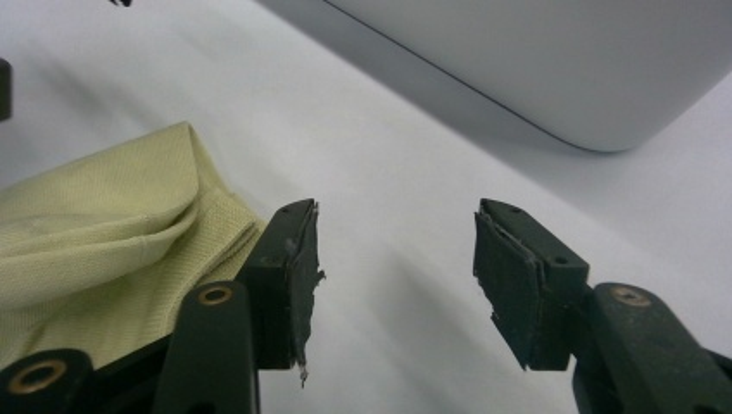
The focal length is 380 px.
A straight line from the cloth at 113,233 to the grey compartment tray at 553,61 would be 16 cm long.
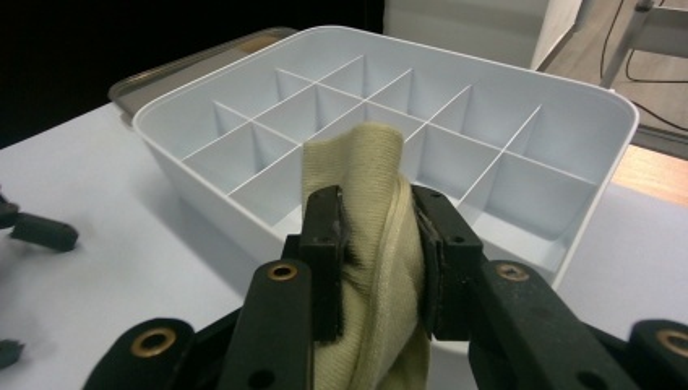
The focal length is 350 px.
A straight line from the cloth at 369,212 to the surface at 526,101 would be 26 cm long.
